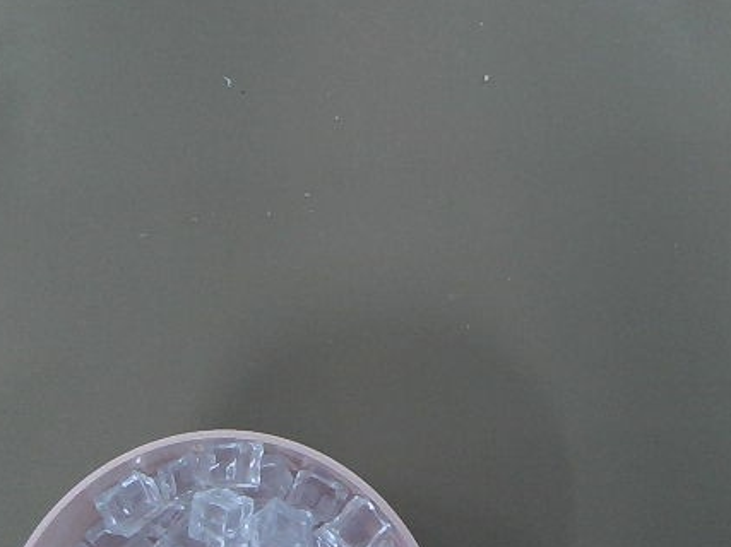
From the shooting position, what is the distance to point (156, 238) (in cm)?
47.0

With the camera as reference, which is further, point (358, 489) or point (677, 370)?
point (677, 370)

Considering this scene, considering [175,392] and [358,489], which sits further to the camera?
[175,392]

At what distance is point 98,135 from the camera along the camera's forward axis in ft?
1.574

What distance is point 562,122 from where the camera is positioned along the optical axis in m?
0.467

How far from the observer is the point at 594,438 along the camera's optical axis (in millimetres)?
442

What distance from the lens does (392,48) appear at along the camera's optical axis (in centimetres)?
47.8

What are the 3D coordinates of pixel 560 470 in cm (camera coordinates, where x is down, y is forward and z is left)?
(11.0, 44.1, -10.8)

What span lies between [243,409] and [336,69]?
208mm

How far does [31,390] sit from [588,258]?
32.8 cm

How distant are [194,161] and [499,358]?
0.699 ft

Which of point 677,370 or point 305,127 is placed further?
point 305,127

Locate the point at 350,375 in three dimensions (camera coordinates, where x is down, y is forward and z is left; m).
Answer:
(0.058, 0.454, 0.009)

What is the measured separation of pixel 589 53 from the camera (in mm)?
471

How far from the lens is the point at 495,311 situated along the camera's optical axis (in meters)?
0.454

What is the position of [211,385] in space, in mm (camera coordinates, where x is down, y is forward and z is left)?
(64, 457, 88)

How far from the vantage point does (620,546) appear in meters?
0.434

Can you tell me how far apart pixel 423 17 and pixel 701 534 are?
1.104 feet

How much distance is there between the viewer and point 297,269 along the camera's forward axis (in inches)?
18.24

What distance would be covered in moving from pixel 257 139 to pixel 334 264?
8.9cm

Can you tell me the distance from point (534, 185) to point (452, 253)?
0.063 m
